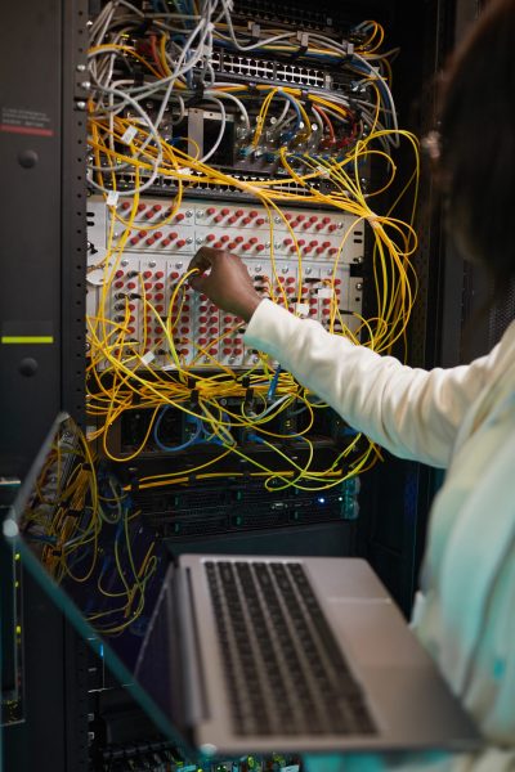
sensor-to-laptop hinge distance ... 3.6 feet
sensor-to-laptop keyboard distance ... 3.7 feet
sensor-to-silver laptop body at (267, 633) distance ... 3.8 feet
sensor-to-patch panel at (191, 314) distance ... 6.0 feet
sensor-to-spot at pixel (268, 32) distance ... 6.0 feet
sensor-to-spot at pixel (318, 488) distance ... 6.5 feet
